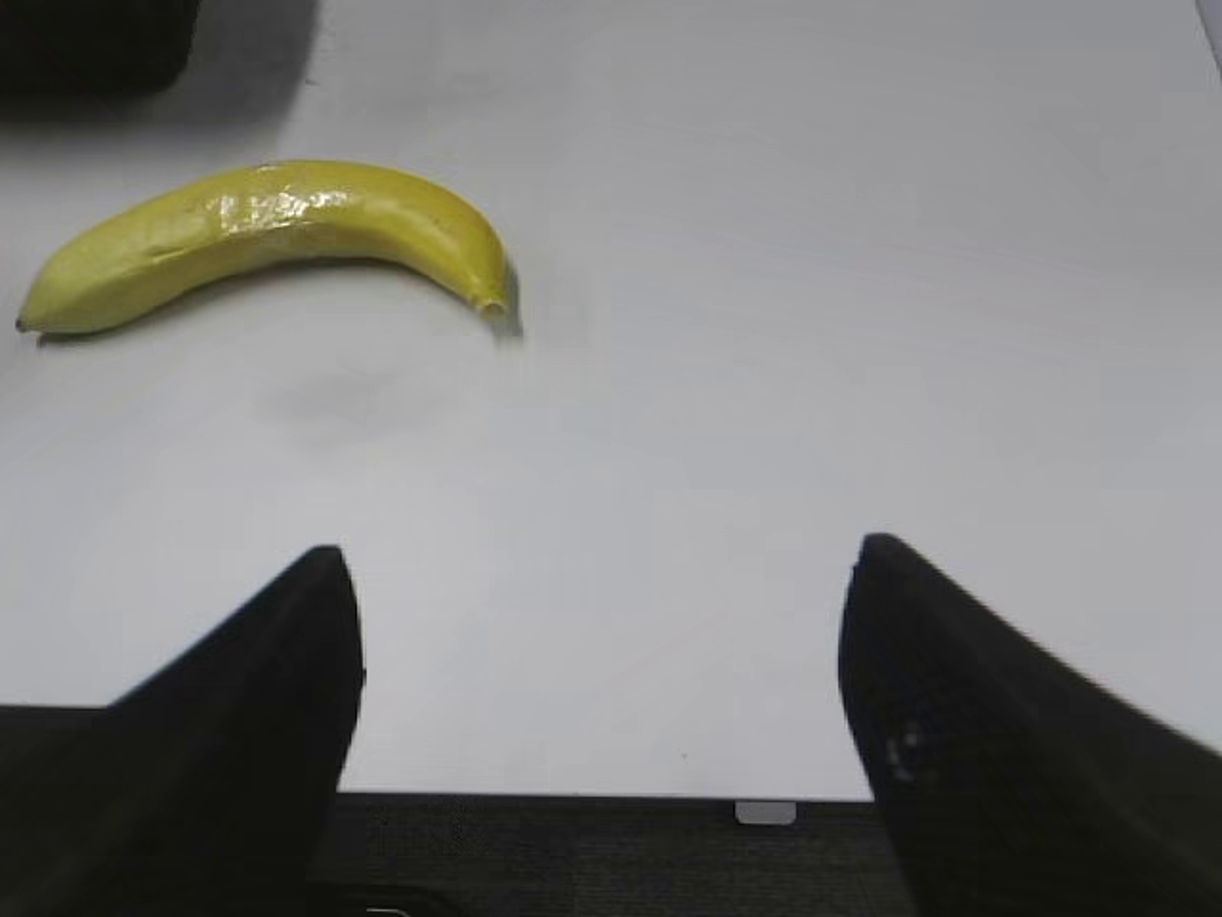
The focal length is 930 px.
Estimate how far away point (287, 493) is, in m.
0.341
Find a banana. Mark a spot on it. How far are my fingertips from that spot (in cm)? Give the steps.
Where the fingertips would meet: at (606, 620), depth: about 12.1 cm
Banana: at (268, 234), depth: about 35.5 cm
Forward = object depth - fingertip depth = 35.5 - 12.1 = 23.4 cm
Right of the fingertips: about -13.0 cm
Down from the fingertips: about -9.7 cm
Total distance = sqrt(forward^2 + right^2 + down^2) = sqrt(23.4^2 + (-13.0)^2 + (-9.7)^2) = 28.5 cm
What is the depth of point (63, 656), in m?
0.318
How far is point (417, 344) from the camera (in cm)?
36.5
